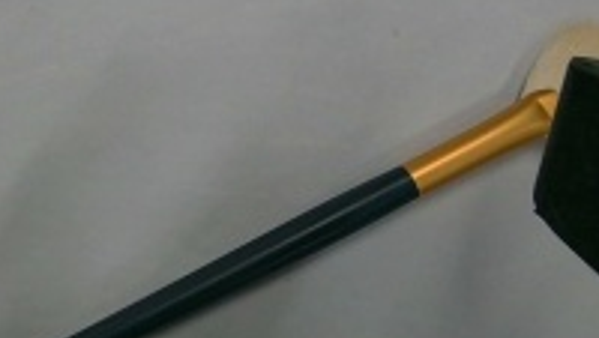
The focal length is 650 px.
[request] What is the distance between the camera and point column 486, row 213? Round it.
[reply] 14 cm
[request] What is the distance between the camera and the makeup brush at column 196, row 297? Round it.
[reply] 13 cm
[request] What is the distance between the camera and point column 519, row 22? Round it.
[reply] 15 cm
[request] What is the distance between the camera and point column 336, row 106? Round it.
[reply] 14 cm
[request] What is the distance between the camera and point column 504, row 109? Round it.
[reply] 15 cm
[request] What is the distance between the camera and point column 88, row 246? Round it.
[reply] 13 cm
